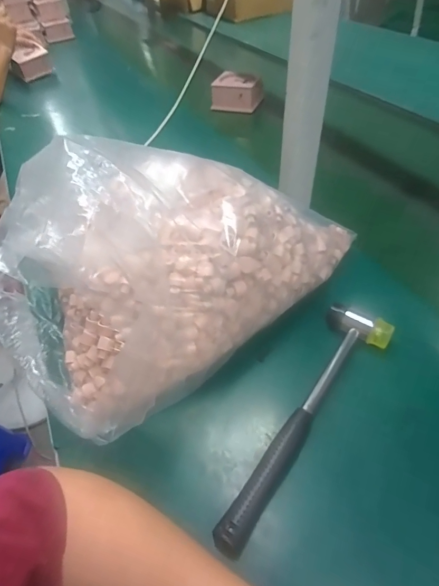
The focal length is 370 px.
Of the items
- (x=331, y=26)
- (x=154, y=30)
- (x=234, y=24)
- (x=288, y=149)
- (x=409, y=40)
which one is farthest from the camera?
(x=154, y=30)

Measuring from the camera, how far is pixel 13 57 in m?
1.128

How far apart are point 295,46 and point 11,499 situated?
51.6cm

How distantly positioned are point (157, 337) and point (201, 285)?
6.9 centimetres

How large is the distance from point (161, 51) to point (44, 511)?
2116 millimetres

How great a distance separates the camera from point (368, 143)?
2.823 feet

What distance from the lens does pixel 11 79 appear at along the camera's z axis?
1.143 metres

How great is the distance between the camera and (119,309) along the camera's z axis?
0.358 m

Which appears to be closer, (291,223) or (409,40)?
(291,223)

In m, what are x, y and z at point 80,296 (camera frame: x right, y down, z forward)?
(-0.145, 0.004, 0.381)

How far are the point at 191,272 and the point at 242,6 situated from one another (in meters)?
1.569

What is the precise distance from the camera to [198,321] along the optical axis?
13.98 inches

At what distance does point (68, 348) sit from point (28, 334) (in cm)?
4.3

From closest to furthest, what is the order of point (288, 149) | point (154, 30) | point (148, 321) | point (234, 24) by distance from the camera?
point (148, 321)
point (288, 149)
point (234, 24)
point (154, 30)

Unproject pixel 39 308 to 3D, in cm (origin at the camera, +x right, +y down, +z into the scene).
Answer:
(-20.7, 1.8, 42.0)

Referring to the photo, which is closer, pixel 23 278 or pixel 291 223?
pixel 23 278

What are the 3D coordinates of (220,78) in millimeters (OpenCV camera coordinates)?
(2, -523, 921)

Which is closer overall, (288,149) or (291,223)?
(291,223)

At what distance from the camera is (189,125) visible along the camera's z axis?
144.8 centimetres

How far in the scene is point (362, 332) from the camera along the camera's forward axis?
40.5 centimetres

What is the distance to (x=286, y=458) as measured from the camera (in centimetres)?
32.8

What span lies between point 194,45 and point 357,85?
1207mm

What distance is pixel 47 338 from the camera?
0.415m
